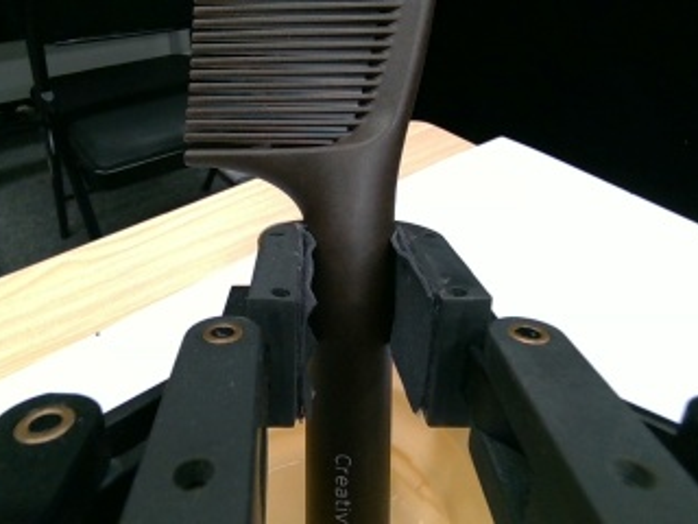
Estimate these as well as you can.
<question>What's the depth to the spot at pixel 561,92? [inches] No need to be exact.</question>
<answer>Approximately 40 inches.</answer>
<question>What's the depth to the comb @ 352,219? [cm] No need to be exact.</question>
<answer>Approximately 10 centimetres.</answer>
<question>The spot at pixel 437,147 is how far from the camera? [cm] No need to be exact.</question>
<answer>Approximately 47 centimetres.</answer>
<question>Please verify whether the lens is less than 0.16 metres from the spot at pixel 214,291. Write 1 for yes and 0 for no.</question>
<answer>0</answer>
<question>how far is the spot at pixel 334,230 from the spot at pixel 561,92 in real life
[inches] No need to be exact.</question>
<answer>Approximately 42 inches.</answer>
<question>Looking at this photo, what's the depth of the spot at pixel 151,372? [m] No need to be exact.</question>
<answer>Approximately 0.23 metres.</answer>
